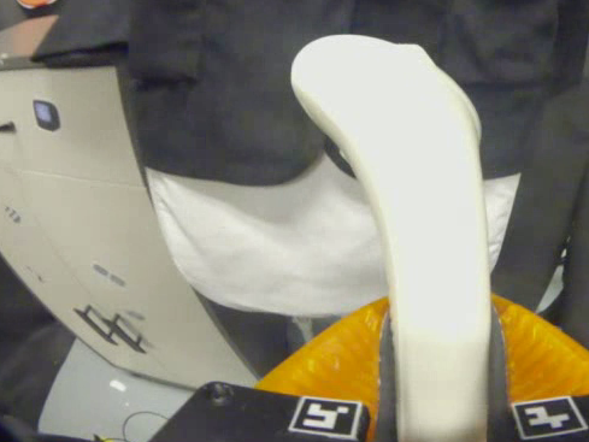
Q1. If I drew a straight line from the spot at pixel [343, 258] to the garment steamer at [419, 212], how long would it be? I need it in mm.
A1. 253 millimetres

Q2. Distance of the spot at pixel [588, 308] relative to the spot at pixel [567, 58]? I need it in mm.
A2. 865 millimetres

Q3. How far do you reckon the spot at pixel [217, 37] is from the spot at pixel [311, 264]? I need it in mm.
A3. 241 millimetres

Q4. distance from the spot at pixel [436, 28] to the spot at pixel [441, 270]? I need it in mm.
A4. 212 millimetres

Q5. How far from the camera would you say the spot at pixel [343, 258] is? I need it in mm.
A5. 362 millimetres

Q6. I'd like the distance from the camera to the garment steamer at [419, 212]. I need it in mm.
A6. 113 millimetres

